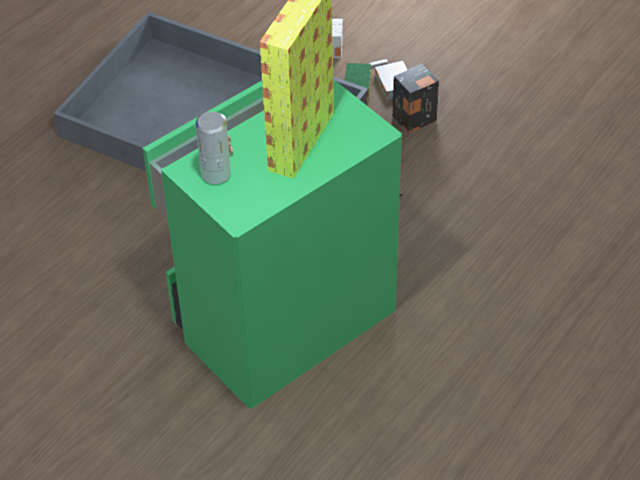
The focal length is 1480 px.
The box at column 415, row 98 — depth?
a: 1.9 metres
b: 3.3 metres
b
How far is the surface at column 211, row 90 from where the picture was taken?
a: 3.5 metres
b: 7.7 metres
a
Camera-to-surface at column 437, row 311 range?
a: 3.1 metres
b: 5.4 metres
a
